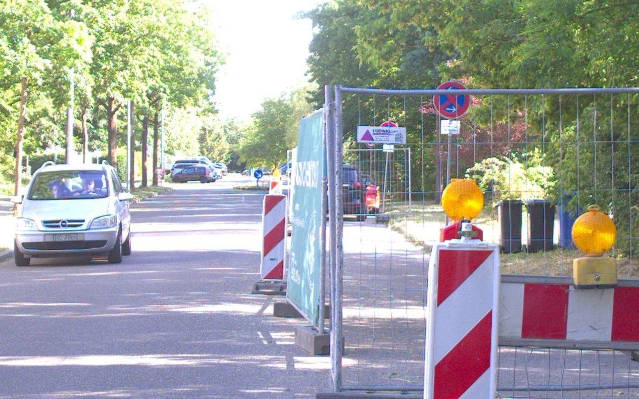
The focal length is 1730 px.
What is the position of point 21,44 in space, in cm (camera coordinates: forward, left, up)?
(4365, 752, 390)

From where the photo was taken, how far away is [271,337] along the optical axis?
50.4 feet

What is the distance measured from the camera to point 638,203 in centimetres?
2087

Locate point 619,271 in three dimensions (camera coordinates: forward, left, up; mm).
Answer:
(22135, -3833, -918)

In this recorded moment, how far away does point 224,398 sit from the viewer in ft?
36.8

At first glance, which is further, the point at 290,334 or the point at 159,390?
the point at 290,334

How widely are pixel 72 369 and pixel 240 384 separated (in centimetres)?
161

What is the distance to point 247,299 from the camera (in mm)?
19481

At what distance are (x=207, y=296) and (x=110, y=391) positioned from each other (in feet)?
26.1

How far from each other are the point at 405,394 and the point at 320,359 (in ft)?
10.6

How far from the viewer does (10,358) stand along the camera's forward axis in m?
13.8

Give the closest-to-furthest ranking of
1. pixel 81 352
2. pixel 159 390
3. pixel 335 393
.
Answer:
1. pixel 335 393
2. pixel 159 390
3. pixel 81 352

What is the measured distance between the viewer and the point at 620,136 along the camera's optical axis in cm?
2188

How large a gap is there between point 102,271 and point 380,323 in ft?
28.7

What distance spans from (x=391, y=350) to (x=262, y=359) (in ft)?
4.84

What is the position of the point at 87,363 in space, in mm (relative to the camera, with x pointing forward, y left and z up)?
(13460, 1807, -1268)

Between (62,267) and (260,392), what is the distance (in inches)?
592

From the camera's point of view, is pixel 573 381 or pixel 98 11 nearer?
pixel 573 381

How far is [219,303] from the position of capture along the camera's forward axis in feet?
62.1

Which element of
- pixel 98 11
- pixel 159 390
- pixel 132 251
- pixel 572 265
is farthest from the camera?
pixel 98 11

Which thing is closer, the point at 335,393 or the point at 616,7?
the point at 335,393

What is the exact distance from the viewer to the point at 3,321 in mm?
17117

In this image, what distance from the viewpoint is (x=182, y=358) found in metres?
13.7
